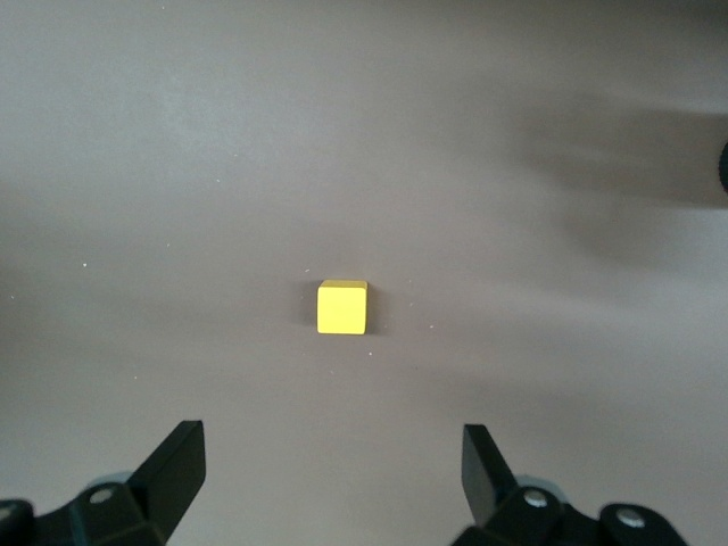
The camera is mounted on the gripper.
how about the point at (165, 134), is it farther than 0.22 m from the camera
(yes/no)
Yes.
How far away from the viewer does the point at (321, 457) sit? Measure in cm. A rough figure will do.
54 cm.
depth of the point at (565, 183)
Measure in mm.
473 mm.
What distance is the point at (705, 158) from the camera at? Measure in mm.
461 mm.
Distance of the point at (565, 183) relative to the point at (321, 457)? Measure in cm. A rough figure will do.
43 cm.
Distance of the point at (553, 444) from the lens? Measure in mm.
519 mm.
